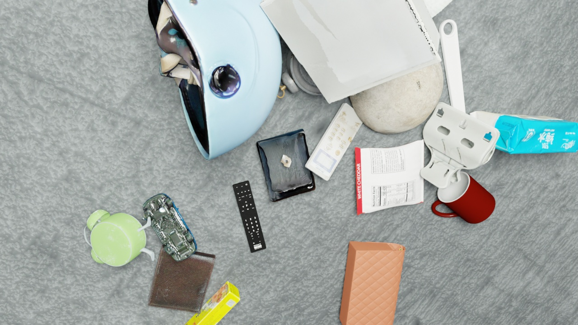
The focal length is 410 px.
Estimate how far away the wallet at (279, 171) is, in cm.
73.9
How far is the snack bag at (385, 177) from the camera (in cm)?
78.6
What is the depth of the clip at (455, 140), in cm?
76.0
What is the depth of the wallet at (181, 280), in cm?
75.3
